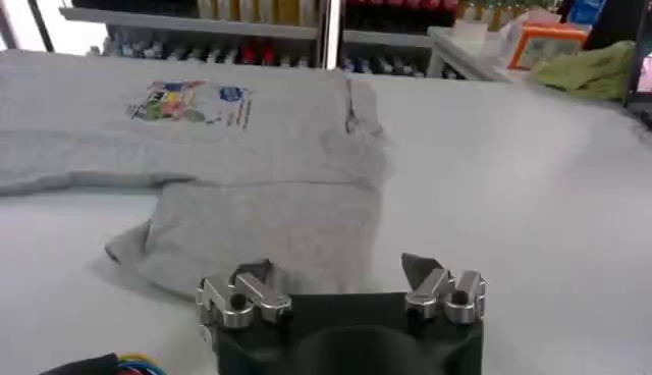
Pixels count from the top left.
Where along the depth axis is the spot at (246, 17), counting from the camera (inches)? Format: JSON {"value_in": 48.1}
Are the camera and the spot at (171, 279) separated by more than 7 inches? Format: JSON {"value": true}
Estimate the distance between the camera and the spot at (547, 40). (in inches) Format: JSON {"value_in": 29.3}
Which is farther out, the spot at (545, 96) or the spot at (61, 132)? Format: JSON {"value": "spot at (545, 96)"}
